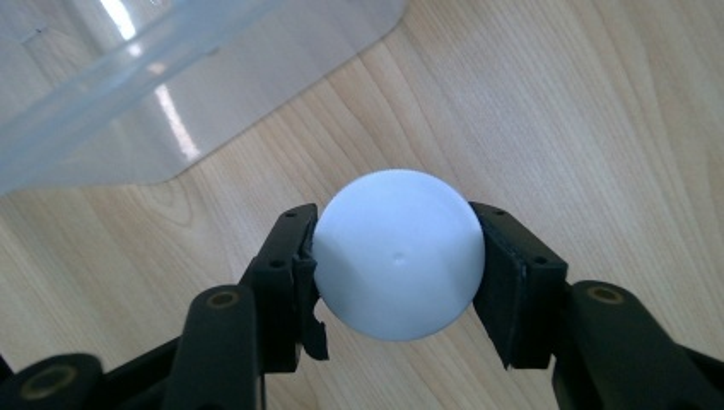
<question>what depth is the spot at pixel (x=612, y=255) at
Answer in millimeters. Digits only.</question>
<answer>185</answer>
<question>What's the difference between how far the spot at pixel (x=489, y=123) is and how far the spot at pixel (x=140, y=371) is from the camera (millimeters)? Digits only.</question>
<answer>120</answer>
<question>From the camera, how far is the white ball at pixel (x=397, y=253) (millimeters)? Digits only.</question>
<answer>84</answer>
